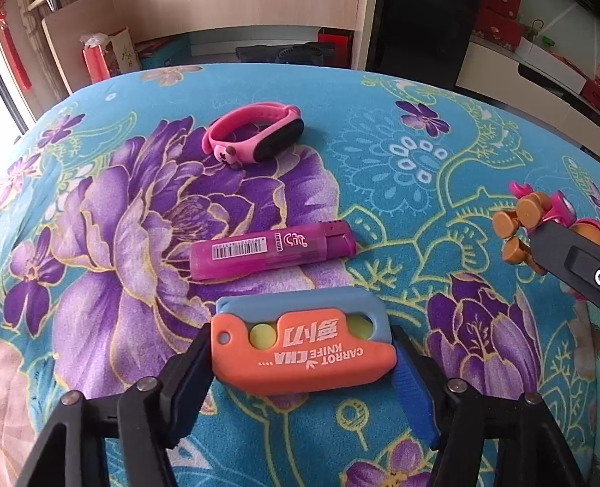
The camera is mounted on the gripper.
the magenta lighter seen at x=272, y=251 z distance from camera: 13cm
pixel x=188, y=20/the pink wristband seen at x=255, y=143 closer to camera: The pink wristband seen at x=255, y=143
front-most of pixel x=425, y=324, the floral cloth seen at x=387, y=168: Pixel x=425, y=324
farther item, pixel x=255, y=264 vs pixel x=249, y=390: Pixel x=255, y=264
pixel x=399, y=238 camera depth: 15cm
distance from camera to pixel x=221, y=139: 18cm
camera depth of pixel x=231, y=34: 117cm
